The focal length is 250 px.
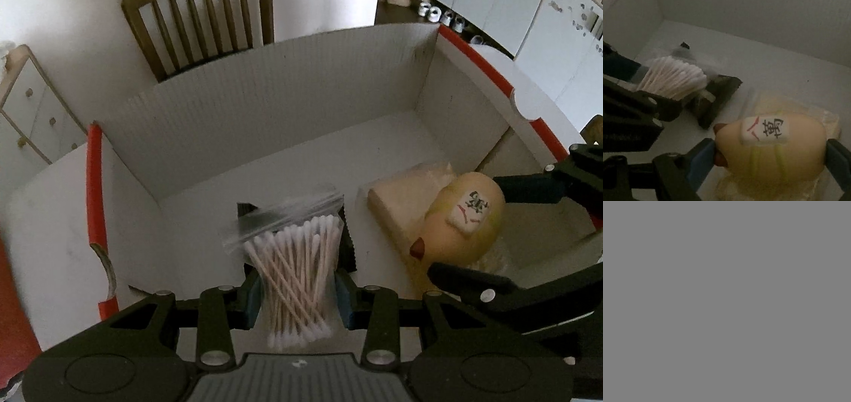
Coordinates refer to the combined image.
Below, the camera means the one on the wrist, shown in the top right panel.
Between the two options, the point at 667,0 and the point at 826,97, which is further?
the point at 667,0

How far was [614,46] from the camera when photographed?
249 millimetres

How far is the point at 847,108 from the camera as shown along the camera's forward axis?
0.764ft

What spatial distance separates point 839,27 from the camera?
0.22 m

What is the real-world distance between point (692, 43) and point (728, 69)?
0.194ft

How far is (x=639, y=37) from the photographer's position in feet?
0.93

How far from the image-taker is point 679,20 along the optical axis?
312 millimetres

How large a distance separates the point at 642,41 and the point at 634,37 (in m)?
0.02

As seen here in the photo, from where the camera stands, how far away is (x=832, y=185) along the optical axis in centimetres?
19.7

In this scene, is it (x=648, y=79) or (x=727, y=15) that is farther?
(x=727, y=15)

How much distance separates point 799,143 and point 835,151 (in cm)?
1.9

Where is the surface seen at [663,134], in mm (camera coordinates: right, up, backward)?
(-62, -33, -237)

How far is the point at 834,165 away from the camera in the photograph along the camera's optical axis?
116 millimetres

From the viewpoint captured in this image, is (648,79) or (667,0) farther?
(667,0)

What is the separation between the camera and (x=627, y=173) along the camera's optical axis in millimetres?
83

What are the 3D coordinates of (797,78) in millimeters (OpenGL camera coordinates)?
(74, 23, -257)

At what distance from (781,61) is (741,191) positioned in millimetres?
151

